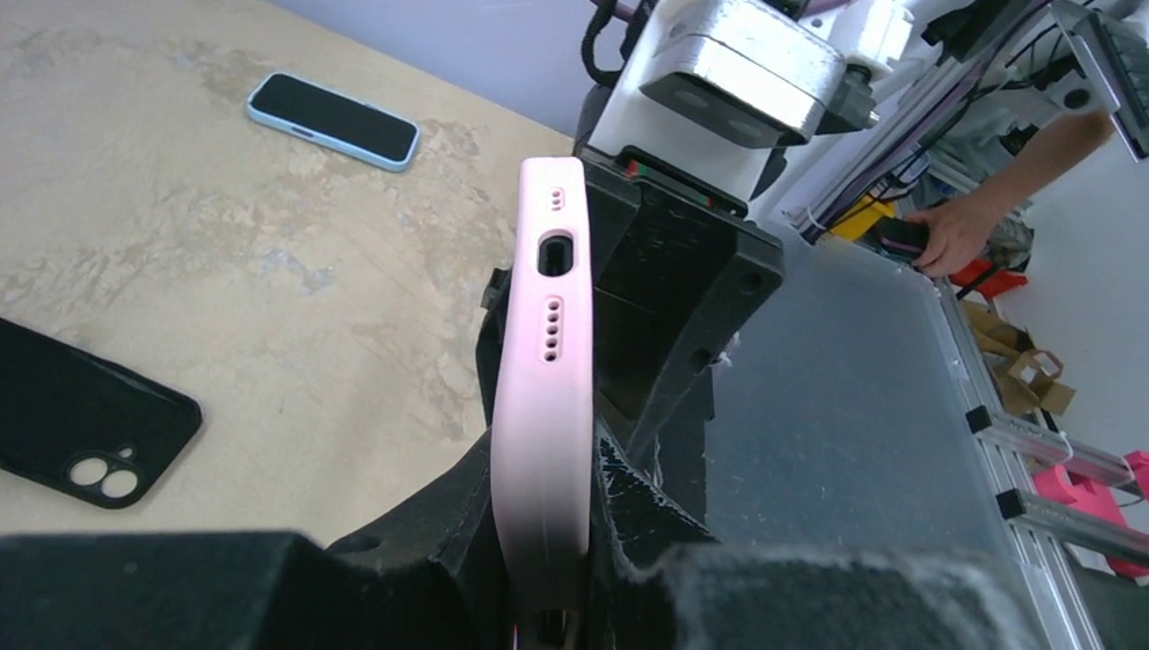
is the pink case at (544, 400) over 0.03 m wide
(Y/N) N.
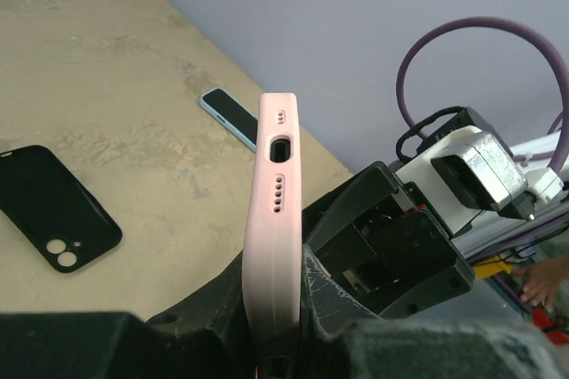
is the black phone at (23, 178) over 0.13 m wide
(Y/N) N.
